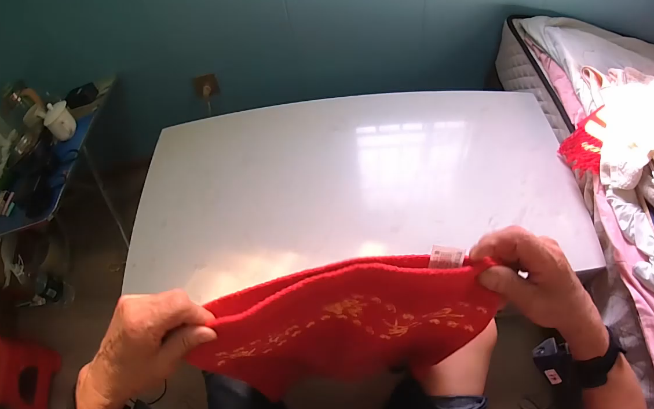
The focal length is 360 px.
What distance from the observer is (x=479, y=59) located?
1.030m

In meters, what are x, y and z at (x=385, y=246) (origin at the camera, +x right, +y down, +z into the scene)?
(0.100, 0.072, 0.604)

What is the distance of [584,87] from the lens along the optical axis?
0.613 metres

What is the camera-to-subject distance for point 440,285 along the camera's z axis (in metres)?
0.275

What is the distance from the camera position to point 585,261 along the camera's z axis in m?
0.524

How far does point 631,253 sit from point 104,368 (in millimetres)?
757

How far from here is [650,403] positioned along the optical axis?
33.0 centimetres

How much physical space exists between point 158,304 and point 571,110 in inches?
32.01

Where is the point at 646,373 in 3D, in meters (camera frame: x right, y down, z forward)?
(0.540, 0.273, 0.364)

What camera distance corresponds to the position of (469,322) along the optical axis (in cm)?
32.1

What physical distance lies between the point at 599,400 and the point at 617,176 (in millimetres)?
442

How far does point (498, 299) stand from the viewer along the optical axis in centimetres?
28.0

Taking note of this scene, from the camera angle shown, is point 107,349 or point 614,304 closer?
point 107,349

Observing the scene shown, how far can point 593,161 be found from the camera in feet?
1.753

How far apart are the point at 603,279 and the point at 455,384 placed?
0.386m

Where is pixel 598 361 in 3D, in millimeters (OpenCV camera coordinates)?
(262, 147, 244)

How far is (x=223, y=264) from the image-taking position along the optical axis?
0.634m

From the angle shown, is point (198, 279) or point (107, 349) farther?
point (198, 279)

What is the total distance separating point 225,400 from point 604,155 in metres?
0.801

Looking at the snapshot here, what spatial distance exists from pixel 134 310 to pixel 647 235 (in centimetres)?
73.9
